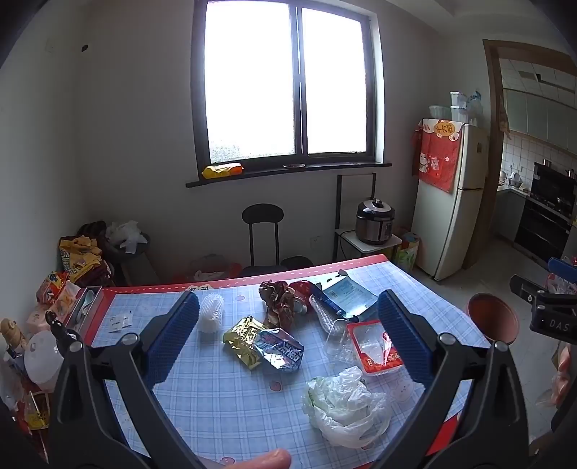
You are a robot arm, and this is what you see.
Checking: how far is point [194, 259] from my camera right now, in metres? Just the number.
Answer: 1.412
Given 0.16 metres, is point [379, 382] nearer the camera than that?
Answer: no
